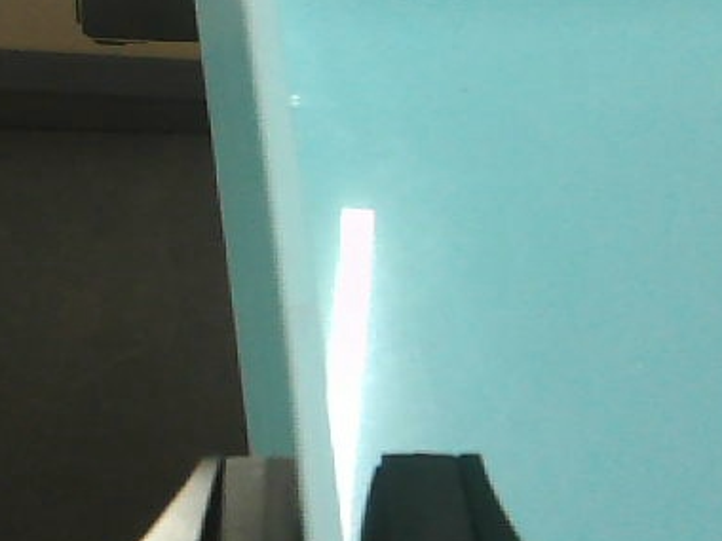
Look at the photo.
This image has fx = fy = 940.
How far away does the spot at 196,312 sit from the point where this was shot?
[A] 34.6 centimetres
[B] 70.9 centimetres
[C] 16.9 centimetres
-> B
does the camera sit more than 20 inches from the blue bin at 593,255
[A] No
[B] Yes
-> A
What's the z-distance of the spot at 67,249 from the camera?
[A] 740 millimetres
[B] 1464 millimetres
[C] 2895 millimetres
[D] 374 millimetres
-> A
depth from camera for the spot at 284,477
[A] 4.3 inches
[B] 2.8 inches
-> A
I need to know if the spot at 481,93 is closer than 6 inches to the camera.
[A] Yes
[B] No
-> B
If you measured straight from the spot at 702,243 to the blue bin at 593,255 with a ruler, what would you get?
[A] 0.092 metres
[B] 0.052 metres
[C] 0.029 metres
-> C
